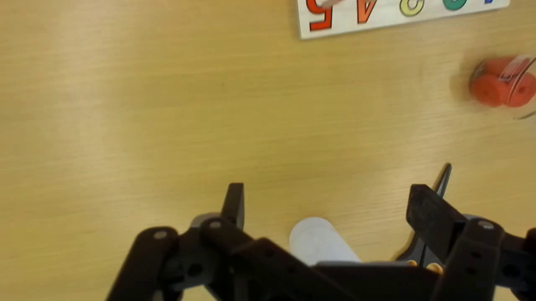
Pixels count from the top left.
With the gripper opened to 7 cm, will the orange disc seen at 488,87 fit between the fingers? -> Yes
